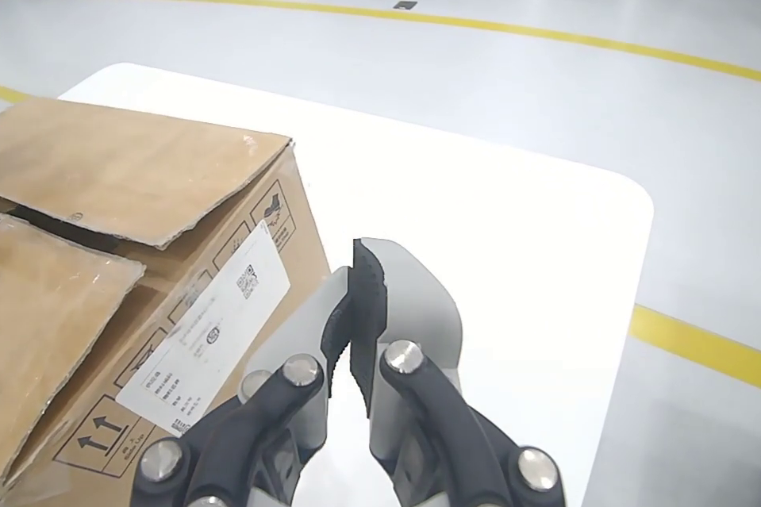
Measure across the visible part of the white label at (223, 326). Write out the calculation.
True size ≈ 11.9 cm
Opposite edges: (148, 419), (280, 257)
Size in the image = √((280 - 148)² + (419 - 257)²) = 209 px
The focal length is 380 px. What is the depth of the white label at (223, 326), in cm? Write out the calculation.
Distance from the camera = focal length · true size / size in the image = 380 · 11.9 / 209 = 21.6 cm
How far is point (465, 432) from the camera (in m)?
0.07
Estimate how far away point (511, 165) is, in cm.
44.4
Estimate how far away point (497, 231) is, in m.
0.39
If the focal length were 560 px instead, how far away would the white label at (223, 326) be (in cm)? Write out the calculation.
Distance from the camera = focal length · true size / size in the image = 560 · 11.9 / 209 = 31.9 cm
